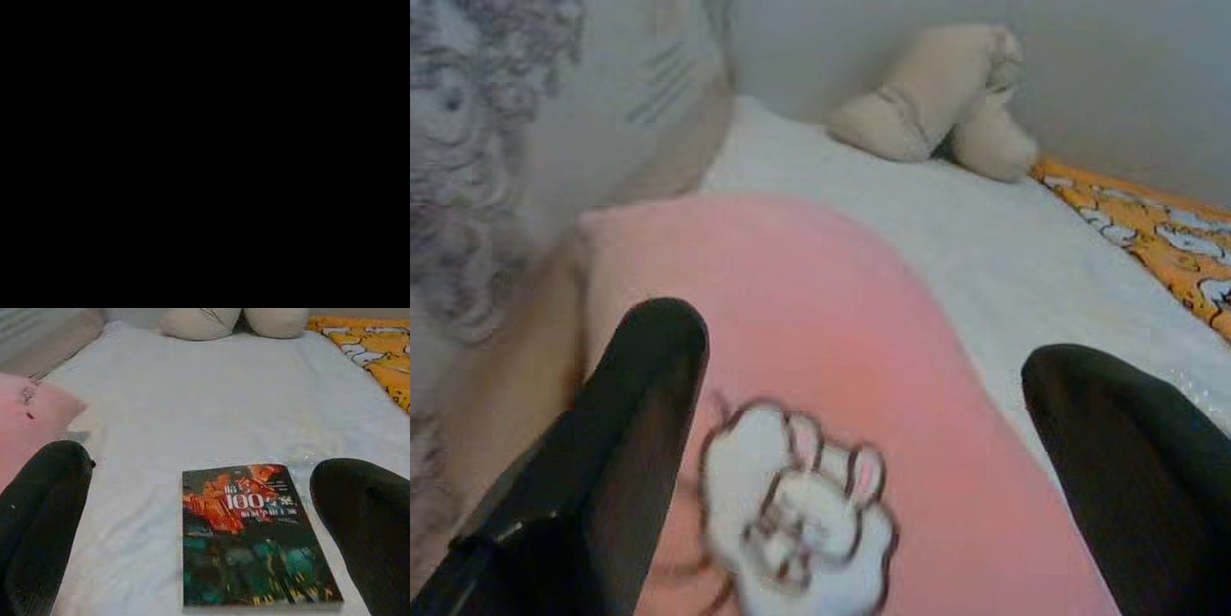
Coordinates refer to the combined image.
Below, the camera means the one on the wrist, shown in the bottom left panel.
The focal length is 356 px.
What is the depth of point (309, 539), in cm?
38.6
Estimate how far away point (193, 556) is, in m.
0.377
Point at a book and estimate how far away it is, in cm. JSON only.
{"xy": [253, 534], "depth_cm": 39.6}
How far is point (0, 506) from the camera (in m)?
0.067
